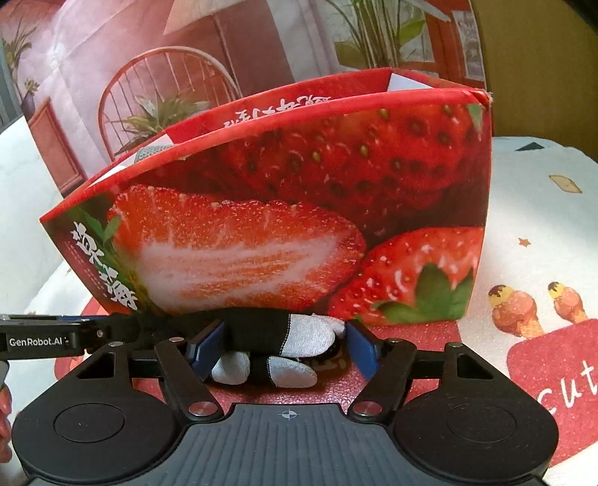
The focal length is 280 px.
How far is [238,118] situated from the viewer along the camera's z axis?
1.028 ft

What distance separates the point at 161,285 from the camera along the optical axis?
0.180 meters

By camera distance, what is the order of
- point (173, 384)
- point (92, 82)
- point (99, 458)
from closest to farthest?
point (99, 458) < point (173, 384) < point (92, 82)

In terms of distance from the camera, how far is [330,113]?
3.49 inches

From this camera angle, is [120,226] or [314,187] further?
[120,226]

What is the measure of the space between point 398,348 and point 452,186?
0.066m

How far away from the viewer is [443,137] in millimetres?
83

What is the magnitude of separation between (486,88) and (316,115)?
56.8 cm

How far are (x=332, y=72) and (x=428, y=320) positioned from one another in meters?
0.496

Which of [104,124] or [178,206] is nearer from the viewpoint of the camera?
[178,206]

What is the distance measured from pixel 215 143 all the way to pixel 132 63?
628 millimetres

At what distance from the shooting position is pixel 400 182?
0.329 ft

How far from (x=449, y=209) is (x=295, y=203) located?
2.62 inches

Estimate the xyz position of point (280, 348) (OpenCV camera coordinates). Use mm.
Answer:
(-2, 45, 137)

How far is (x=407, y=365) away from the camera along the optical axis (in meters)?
0.075

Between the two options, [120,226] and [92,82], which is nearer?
[120,226]

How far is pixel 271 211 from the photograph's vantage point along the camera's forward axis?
12.3 cm

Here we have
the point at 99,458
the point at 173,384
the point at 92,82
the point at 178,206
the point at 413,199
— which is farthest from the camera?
the point at 92,82

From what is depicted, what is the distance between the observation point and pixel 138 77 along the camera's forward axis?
0.483 metres

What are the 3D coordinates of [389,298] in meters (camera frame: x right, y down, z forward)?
(0.056, 0.021, 0.144)

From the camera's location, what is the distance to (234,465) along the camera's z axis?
0.131 ft

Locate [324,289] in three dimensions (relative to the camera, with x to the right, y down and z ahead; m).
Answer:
(0.021, 0.016, 0.148)

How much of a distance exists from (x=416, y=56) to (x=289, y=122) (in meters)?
0.507
